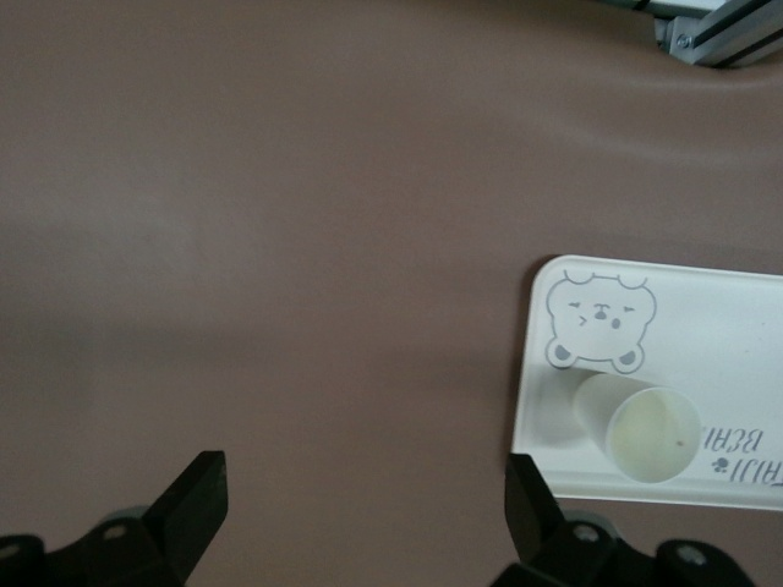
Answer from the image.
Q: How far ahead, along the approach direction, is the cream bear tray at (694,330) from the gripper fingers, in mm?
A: 272
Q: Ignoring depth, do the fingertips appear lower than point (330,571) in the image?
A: no
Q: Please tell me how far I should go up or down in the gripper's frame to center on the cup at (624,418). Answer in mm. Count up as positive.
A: -48
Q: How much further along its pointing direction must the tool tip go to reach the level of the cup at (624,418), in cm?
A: 19.6
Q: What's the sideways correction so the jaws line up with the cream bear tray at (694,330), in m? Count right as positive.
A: 0.285
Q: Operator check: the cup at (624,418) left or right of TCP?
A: right
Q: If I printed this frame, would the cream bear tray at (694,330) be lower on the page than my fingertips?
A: no
